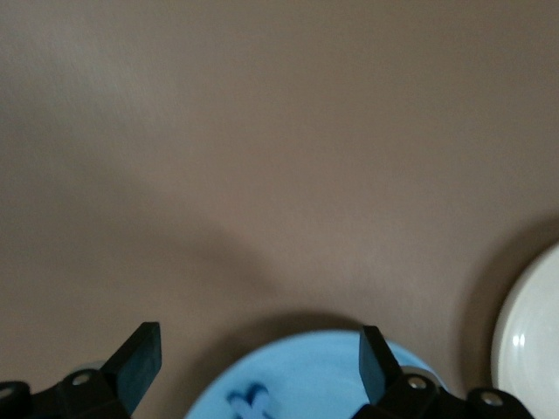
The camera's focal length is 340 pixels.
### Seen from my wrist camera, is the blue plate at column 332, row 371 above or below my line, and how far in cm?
Down 5.0 cm.

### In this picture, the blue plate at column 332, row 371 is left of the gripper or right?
Right.

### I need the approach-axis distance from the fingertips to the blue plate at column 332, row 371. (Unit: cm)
Around 6.0 cm.

